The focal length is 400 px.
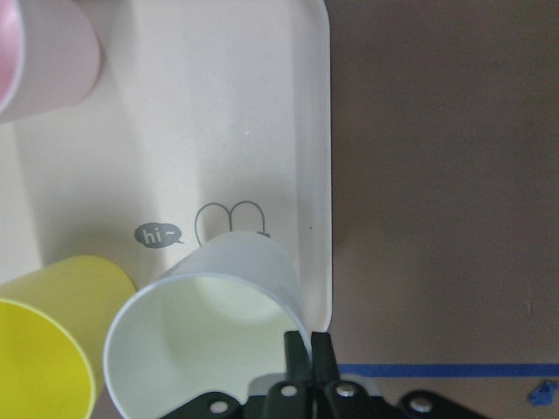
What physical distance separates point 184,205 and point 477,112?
17.5 centimetres

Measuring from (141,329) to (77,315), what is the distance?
34 mm

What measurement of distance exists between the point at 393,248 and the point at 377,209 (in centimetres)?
2.7

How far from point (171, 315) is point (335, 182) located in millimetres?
116

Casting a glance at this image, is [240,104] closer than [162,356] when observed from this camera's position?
No

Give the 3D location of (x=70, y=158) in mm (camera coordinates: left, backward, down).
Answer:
(122, -234, -31)

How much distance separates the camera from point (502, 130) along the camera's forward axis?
227 millimetres

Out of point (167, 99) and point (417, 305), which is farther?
point (417, 305)

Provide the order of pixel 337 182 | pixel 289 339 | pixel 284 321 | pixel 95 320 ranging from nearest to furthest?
pixel 289 339 < pixel 95 320 < pixel 284 321 < pixel 337 182

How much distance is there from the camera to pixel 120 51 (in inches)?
8.59

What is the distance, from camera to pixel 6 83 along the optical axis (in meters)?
0.20

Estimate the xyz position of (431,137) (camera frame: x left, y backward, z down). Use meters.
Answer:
(-0.084, -0.229, -0.042)

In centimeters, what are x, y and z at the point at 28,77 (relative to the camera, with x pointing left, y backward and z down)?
(9.3, -14.8, -4.9)

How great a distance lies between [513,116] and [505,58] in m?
0.03

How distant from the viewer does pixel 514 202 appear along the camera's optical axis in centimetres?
23.8

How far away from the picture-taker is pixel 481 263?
24.8 cm

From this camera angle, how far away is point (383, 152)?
0.23m

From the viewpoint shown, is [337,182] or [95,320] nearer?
[95,320]

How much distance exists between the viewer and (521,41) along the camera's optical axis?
8.45 inches

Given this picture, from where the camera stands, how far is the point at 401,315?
25.9cm

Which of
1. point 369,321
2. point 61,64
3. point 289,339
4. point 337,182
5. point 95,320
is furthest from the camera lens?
point 369,321

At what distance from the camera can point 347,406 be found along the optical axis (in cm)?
10.6
